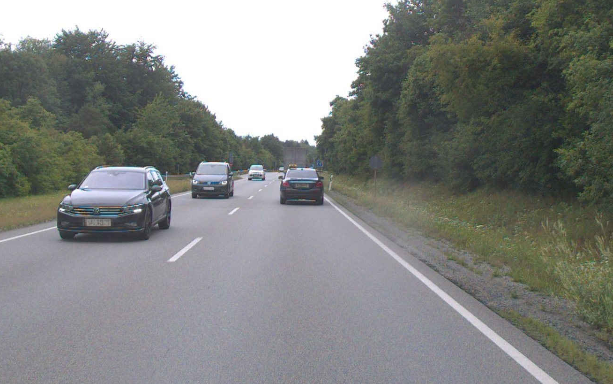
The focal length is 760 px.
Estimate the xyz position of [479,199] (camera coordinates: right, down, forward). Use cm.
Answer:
(613, 26, 2685)

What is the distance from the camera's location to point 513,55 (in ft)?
66.4

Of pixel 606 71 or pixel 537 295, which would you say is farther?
pixel 606 71

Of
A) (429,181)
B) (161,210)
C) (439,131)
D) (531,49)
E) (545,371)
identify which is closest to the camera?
(545,371)

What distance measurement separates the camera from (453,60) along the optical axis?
63.6 ft

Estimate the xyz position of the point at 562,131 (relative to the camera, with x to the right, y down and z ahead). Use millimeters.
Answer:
(6478, -1460, 19159)

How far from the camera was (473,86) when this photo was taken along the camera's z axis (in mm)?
20188

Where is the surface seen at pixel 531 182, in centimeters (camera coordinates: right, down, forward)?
(694, -27, 2336)

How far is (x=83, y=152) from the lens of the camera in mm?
68300

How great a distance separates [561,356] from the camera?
626 cm

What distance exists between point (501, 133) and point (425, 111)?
1595cm

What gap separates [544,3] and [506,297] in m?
11.9

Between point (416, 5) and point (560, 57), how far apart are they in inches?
1167

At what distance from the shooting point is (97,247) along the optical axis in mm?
14184

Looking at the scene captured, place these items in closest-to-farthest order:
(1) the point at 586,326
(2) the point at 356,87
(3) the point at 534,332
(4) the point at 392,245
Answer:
(3) the point at 534,332 < (1) the point at 586,326 < (4) the point at 392,245 < (2) the point at 356,87

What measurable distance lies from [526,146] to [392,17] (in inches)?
1164

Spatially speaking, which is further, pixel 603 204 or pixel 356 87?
pixel 356 87

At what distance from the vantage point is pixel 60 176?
2008 inches

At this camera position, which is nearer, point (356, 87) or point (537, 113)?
point (537, 113)

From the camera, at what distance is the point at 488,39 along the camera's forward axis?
2045 cm

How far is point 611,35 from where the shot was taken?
684 inches

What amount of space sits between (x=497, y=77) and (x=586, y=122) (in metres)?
2.83

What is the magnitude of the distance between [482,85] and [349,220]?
17.4 feet
